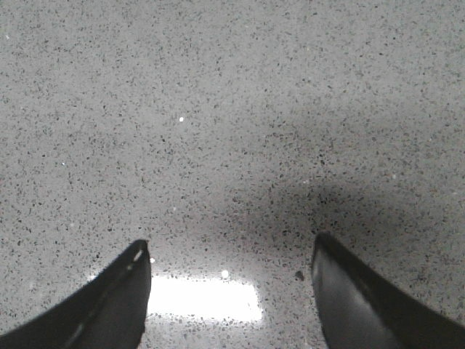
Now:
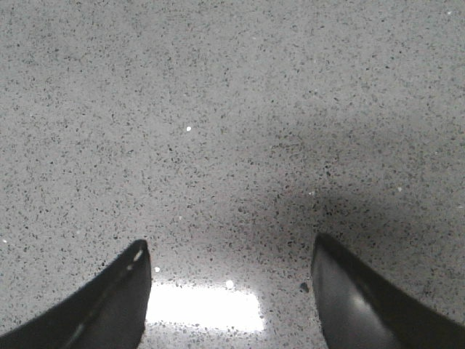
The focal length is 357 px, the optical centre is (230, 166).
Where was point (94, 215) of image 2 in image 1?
[87, 207]
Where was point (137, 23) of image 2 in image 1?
[128, 13]
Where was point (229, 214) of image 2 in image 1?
[224, 205]
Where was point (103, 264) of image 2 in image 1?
[98, 256]
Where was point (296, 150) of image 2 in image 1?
[290, 139]
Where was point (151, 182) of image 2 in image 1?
[144, 173]
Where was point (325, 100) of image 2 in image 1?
[318, 88]
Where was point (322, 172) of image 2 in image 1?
[317, 161]
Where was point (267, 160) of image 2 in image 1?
[260, 149]
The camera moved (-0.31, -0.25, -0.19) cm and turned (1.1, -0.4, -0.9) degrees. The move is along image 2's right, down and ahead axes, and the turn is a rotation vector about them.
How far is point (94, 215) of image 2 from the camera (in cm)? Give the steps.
Same point in image 1: (87, 207)
Lens distortion: small
Corrected for the turn = (87, 207) rotated by (-1.1, 0.4, 0.9) degrees = (89, 212)
Parallax in x = 89 - 94 = -5 px, too small to triangulate
Estimated depth ≈ 29.7 cm
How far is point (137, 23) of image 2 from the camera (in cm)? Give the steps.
Same point in image 1: (128, 13)
Lens distortion: small
Corrected for the turn = (128, 13) rotated by (-1.1, 0.4, 0.9) degrees = (134, 20)
Parallax in x = 134 - 137 = -3 px, too small to triangulate
Estimated depth ≈ 32.8 cm
